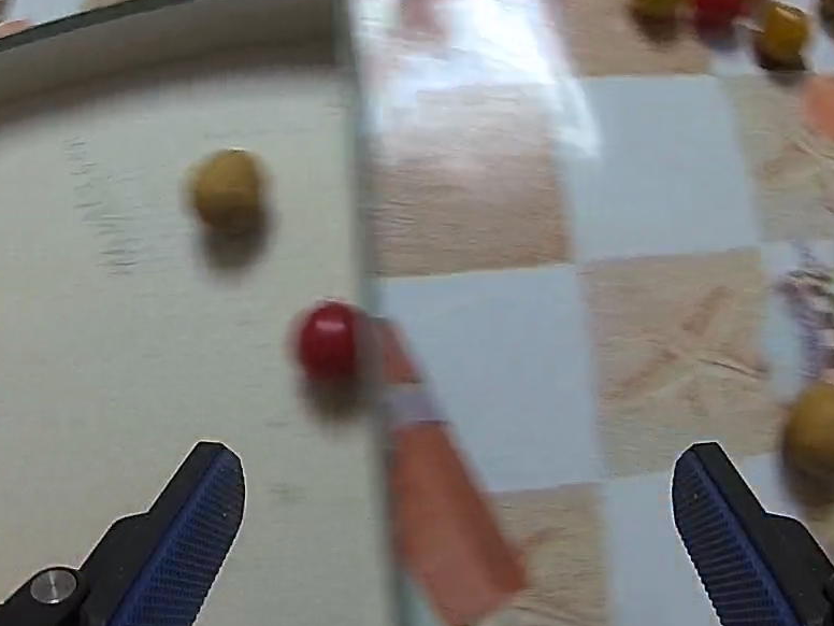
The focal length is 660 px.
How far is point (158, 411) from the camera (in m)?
0.185
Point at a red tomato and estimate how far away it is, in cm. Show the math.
Pixel: (329, 327)
Edges: (325, 381), (329, 301)
Apparent span = √((329 - 325)² + (381 - 301)²) = 80 px
True span ≈ 2.2 cm
Distance = focal length · true span / apparent span = 660 · 2.2 / 80 = 18.2 cm
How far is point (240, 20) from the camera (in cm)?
21.2
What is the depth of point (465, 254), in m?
0.203
